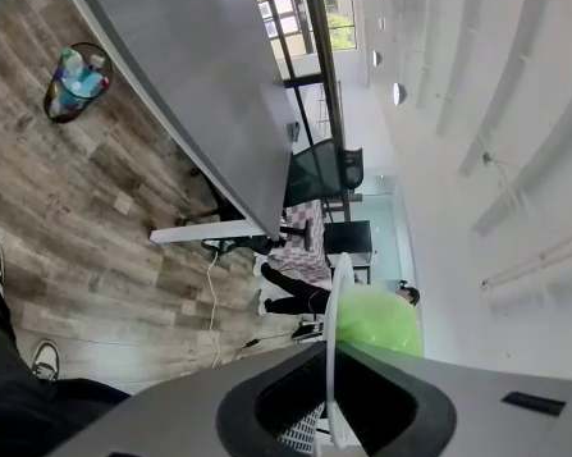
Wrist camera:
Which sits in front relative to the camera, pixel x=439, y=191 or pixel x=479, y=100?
pixel x=479, y=100
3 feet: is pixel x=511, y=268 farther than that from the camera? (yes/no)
yes
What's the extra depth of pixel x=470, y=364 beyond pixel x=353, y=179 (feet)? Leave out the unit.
1.8
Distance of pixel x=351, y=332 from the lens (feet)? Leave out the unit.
0.3
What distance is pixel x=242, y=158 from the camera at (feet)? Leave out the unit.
1.8
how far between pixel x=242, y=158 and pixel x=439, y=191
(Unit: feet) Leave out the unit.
13.8
